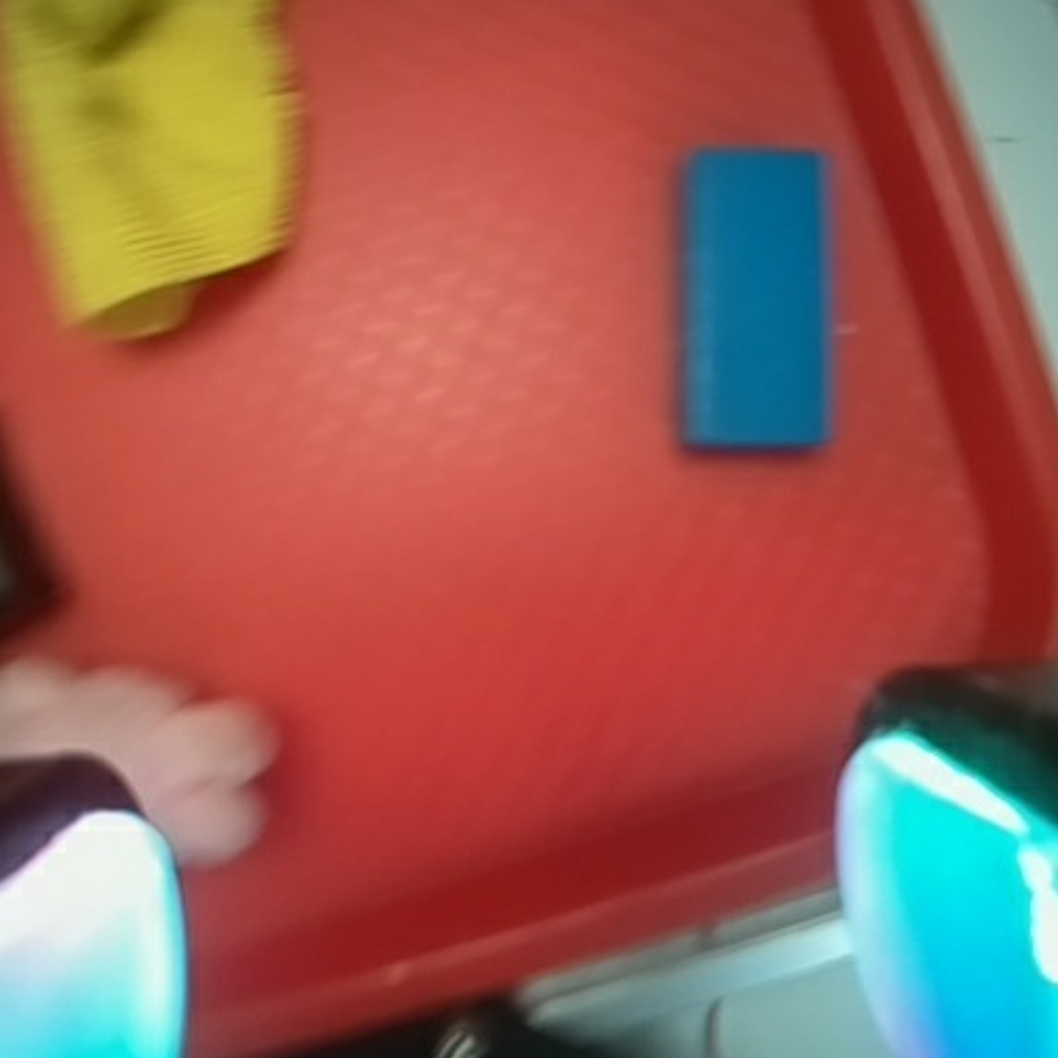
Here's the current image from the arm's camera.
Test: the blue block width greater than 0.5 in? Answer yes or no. yes
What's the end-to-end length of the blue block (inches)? Around 2.5 in long.
